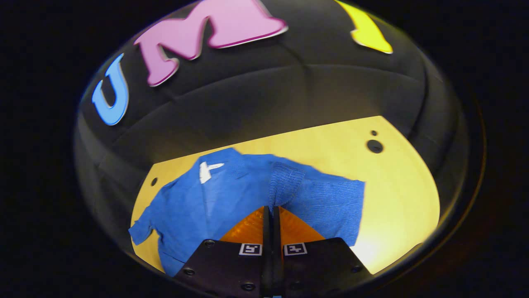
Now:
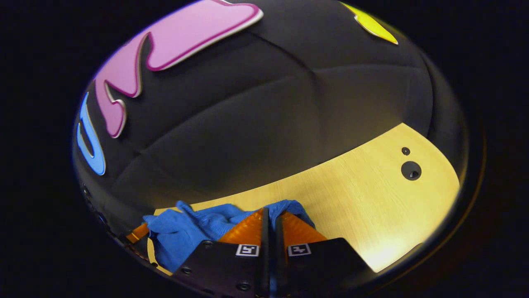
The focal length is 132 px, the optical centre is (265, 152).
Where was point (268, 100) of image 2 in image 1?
[277, 77]
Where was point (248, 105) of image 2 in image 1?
[265, 78]
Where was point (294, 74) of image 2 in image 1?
[295, 66]
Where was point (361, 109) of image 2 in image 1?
[337, 94]
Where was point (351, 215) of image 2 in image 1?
[320, 161]
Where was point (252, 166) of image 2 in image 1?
[257, 118]
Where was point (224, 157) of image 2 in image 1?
[240, 108]
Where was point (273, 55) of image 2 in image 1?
[286, 54]
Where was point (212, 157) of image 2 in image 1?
[232, 107]
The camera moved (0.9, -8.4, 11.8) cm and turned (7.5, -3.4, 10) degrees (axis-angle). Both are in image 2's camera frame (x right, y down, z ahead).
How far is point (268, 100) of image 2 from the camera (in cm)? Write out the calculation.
In image 1: (277, 77)
Lens distortion: too large to triangulate
Estimated depth ≈ 15.7 cm
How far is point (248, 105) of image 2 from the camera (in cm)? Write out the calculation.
In image 1: (265, 78)
Lens distortion: too large to triangulate
Estimated depth ≈ 15.8 cm
